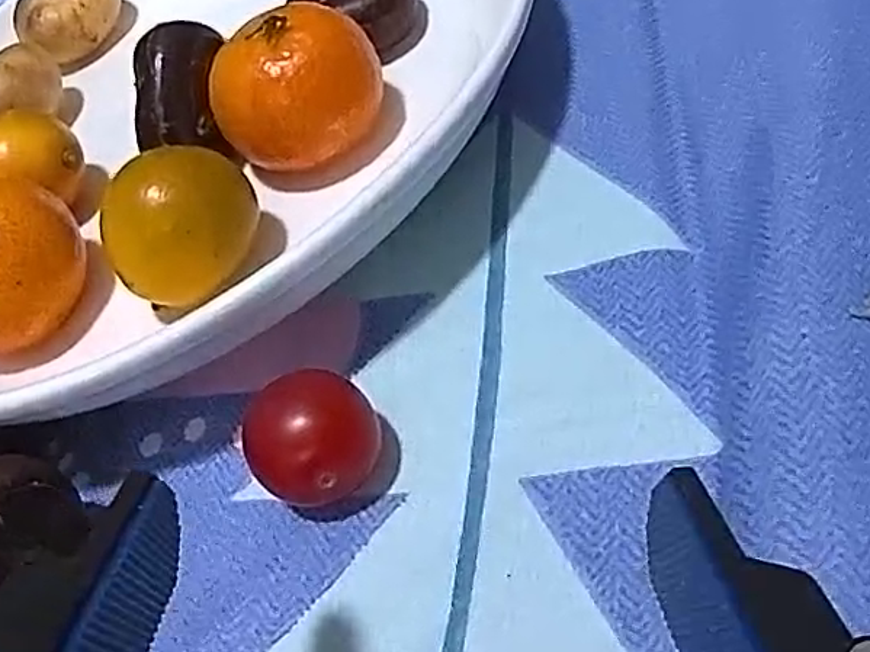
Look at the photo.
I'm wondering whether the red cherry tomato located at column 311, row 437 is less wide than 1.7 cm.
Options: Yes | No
No
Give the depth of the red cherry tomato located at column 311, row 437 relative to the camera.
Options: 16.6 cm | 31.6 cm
16.6 cm
